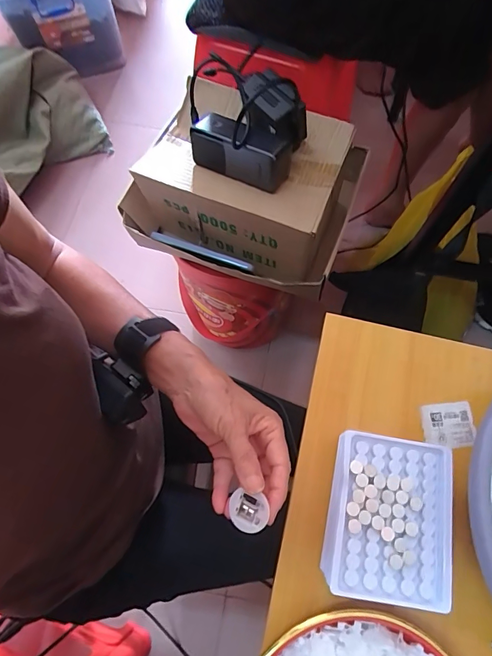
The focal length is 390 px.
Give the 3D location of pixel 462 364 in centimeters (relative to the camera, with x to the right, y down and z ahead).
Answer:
(25.3, 4.3, 43.7)

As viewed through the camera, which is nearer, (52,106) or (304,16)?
(304,16)

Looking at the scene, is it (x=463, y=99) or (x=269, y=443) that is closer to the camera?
(x=269, y=443)

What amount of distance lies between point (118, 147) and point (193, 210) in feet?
2.808

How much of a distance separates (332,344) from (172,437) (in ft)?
0.907

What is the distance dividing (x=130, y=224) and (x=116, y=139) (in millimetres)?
800

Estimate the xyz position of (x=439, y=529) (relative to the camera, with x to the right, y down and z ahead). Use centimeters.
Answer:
(16.7, 17.4, 31.6)

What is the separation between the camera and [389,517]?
12.25 inches

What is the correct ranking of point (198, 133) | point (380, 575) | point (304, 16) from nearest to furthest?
point (380, 575)
point (198, 133)
point (304, 16)

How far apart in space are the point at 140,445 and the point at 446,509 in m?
0.303

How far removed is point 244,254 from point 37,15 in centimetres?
94.2

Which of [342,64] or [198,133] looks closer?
[198,133]

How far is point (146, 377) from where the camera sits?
35.2 centimetres

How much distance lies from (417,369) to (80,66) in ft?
4.221

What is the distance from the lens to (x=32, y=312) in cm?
25.4

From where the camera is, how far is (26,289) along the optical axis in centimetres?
26.7

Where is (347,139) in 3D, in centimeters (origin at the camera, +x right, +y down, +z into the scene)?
(14.0, -25.5, 53.9)

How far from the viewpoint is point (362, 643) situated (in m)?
0.312

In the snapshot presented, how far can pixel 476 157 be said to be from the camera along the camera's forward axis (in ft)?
1.816

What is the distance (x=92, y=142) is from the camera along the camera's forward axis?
1.142 meters

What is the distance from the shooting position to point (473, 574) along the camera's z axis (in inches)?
17.20

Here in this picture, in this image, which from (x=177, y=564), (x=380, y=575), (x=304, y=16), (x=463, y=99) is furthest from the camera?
(x=463, y=99)

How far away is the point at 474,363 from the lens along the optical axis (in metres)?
0.433
